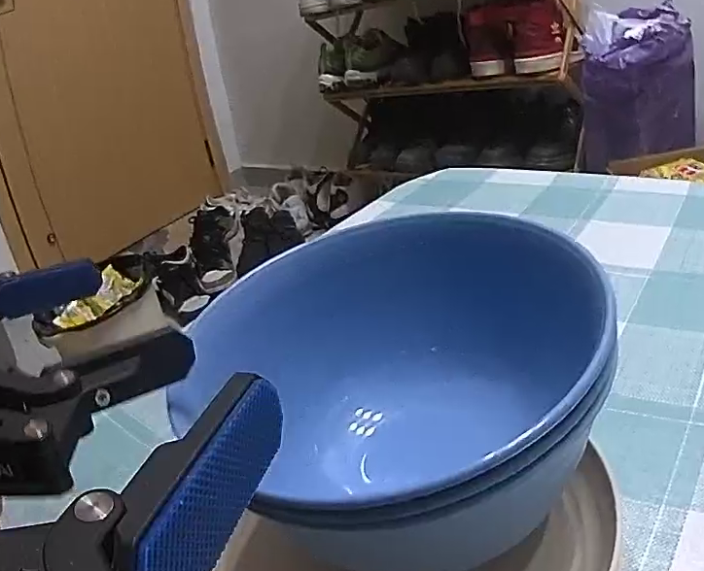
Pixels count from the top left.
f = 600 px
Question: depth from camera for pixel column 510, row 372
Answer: Pixel column 510, row 372 sits about 0.26 m away.

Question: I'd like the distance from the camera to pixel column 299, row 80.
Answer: About 1.95 m.

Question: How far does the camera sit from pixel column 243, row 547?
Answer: 0.27 m or so.

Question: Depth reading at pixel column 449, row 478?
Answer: Depth: 0.14 m.

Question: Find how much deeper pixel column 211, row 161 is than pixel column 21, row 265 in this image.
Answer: by 0.49 m

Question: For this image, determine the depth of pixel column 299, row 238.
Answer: Pixel column 299, row 238 sits about 1.62 m away.

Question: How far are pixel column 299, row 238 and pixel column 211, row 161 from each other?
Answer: Estimated: 0.87 m.

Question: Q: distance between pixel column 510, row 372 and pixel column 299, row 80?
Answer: Straight line: 1.86 m.

